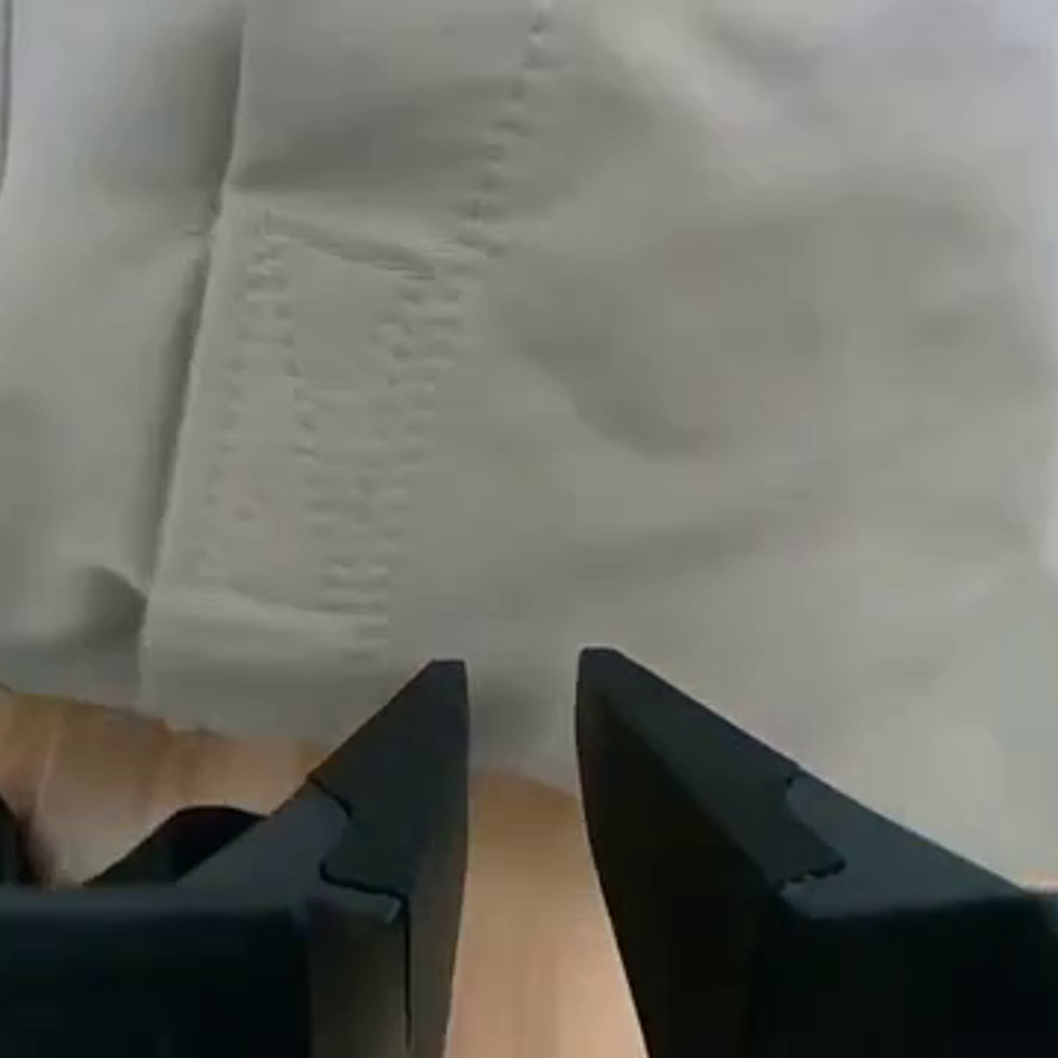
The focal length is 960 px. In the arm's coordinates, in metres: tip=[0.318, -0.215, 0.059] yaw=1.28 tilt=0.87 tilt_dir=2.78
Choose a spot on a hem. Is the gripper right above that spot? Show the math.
Hem: pixel (292, 630)
Going straight down, the gripper lands at: (518, 729)
Gap right in the picture: about -0.028 m
Gap up in the picture: about 0.009 m
Picture right, in the arm's axes = (cos(yaw), sin(yaw)) = (cos(1.28), sin(1.28)) = (0.287, 0.958)
Picture up, in the arm's axes = (-sin(yaw), cos(yaw)) = (-0.958, 0.287)
Move = gap right * picture right + gap up * picture up = -0.028 * (0.287, 0.958) + 0.009 * (-0.958, 0.287) = (-0.017, -0.024) m
New position = tip + move = (0.318, -0.215) + (-0.017, -0.024) = (0.301, -0.239) m
Length of the move = sqrt((-0.017)^2 + (-0.024)^2) = 0.029 m
Lined up (within 0.02 m)? 0.029 >= 0.02, so no
